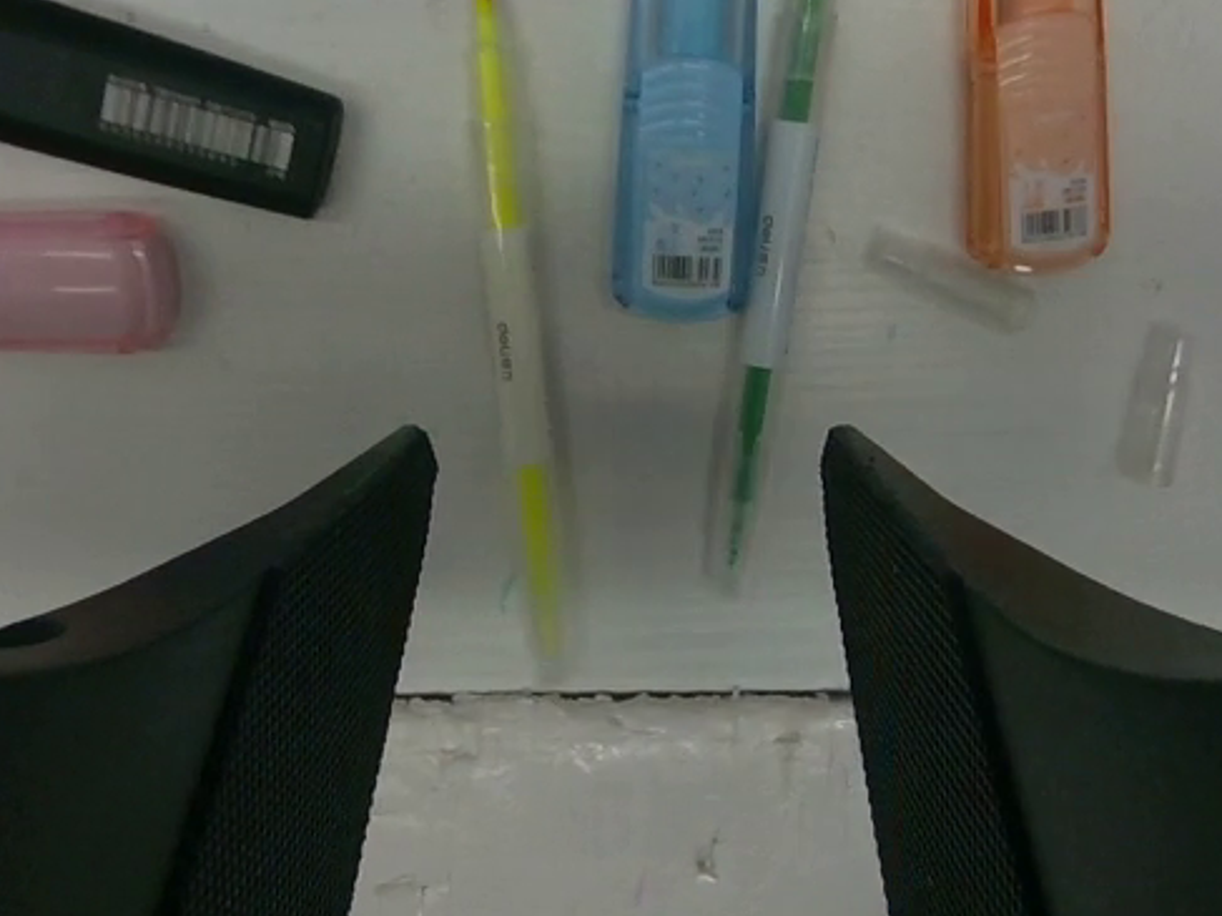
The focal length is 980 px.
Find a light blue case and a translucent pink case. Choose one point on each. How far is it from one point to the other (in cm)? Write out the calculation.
Light blue case: at (688, 139), depth ~ 17.9 cm
Translucent pink case: at (26, 282), depth ~ 17.8 cm
Gap across the image ~ 12.4 cm
Depth gap = 17.9 - 17.8 = 0.1 cm
Distance = sqrt(gap across the image**2 + depth gap**2) = sqrt(12.4**2 + 0.1**2) = 12.4 cm
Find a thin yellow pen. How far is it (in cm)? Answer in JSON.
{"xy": [510, 259], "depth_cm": 19.2}
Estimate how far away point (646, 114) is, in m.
0.18
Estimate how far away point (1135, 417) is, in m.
0.21
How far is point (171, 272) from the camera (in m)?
0.19
